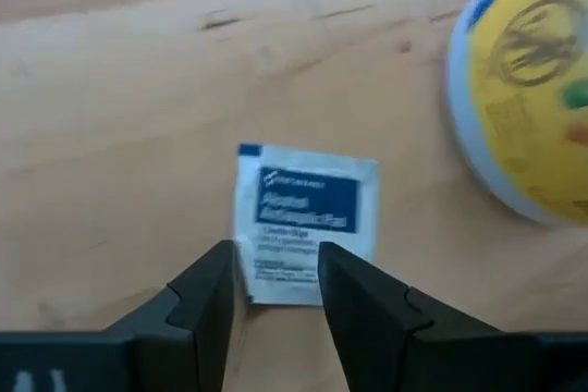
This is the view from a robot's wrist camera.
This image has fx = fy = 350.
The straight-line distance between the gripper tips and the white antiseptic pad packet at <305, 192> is 2.5 cm.
